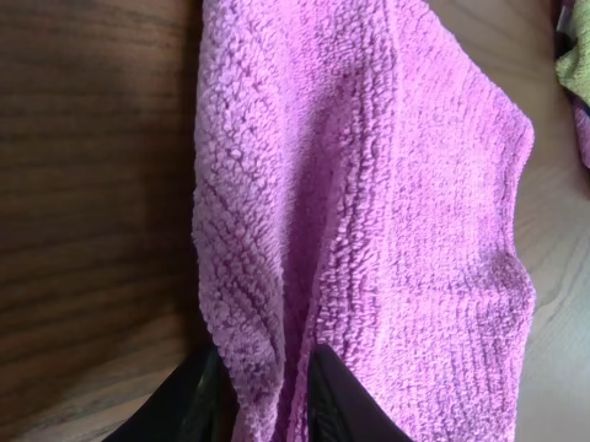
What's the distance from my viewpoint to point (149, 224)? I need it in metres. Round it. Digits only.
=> 0.11
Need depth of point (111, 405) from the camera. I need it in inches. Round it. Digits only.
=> 4
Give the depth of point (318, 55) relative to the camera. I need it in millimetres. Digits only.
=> 135
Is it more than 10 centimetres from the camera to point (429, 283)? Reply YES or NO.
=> YES.
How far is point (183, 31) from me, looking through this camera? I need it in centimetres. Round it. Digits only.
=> 12
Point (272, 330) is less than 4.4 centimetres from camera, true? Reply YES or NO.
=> NO.
